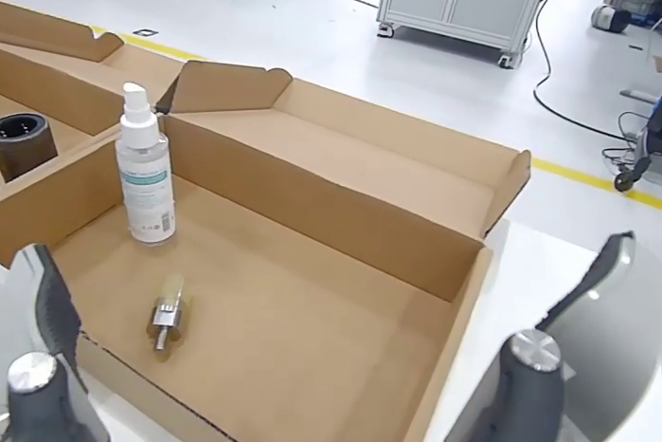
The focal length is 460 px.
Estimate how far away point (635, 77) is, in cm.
267.8
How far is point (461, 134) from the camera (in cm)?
55.1
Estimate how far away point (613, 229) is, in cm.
147.3
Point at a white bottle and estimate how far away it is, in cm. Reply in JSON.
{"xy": [144, 161], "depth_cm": 36.4}
